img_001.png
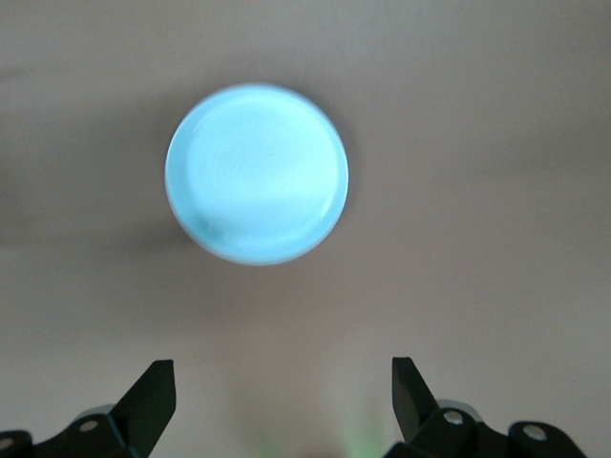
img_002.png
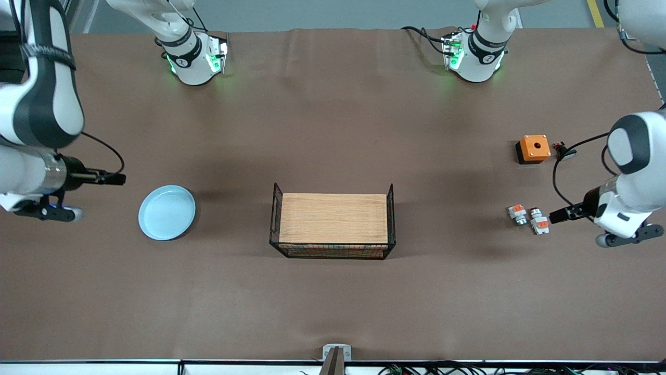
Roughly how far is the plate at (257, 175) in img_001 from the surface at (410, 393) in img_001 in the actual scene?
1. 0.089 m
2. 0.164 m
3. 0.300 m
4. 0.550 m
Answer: 3
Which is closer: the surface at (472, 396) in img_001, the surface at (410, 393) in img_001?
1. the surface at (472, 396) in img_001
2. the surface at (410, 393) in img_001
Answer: 2
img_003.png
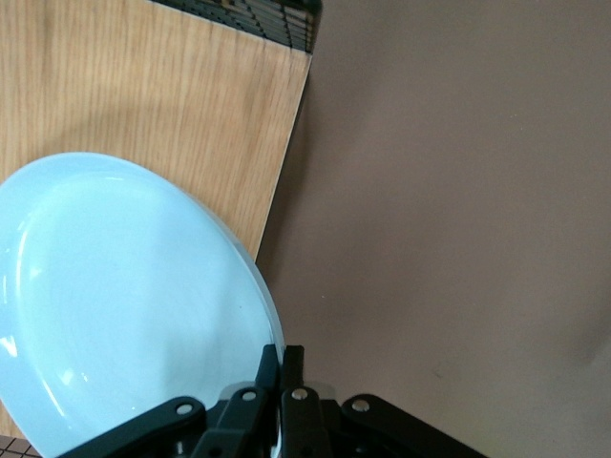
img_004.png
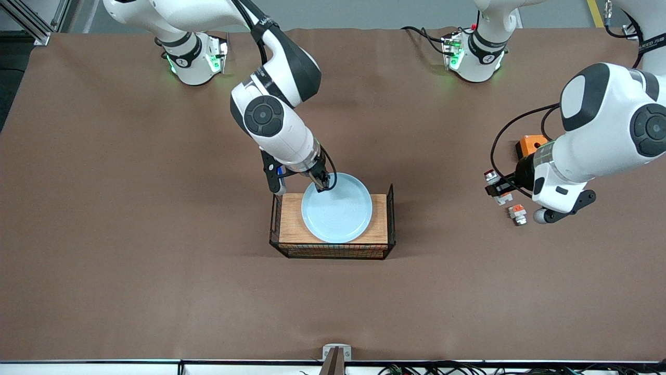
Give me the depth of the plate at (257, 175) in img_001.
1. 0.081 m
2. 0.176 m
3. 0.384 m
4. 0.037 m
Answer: 3
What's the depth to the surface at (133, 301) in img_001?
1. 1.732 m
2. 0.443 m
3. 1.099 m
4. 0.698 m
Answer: 2
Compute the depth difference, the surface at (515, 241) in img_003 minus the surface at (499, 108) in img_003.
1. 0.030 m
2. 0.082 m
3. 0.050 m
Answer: 3
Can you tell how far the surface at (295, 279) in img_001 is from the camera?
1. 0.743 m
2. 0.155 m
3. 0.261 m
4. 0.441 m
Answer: 4
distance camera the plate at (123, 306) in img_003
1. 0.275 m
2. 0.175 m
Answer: 2
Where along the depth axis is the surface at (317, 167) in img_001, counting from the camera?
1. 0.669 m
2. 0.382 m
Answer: 2
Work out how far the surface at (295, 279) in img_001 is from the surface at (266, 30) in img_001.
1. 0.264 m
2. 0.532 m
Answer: 1
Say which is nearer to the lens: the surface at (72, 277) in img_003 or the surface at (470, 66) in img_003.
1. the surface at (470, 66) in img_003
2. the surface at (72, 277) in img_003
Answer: 2
